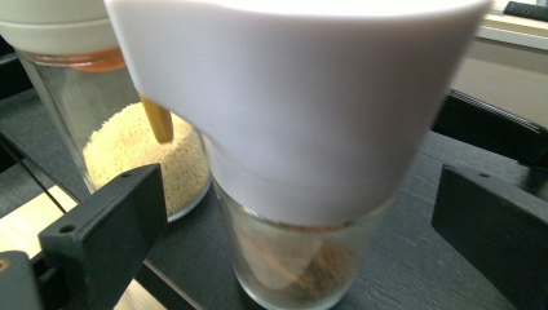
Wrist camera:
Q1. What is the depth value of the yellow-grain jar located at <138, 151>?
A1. 13.8 cm

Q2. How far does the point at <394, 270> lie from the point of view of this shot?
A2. 14.9 cm

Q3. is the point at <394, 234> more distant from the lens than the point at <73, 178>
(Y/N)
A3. N

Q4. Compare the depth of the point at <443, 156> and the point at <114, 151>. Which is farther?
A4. the point at <443, 156>

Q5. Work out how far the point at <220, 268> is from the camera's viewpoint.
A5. 15.2 cm

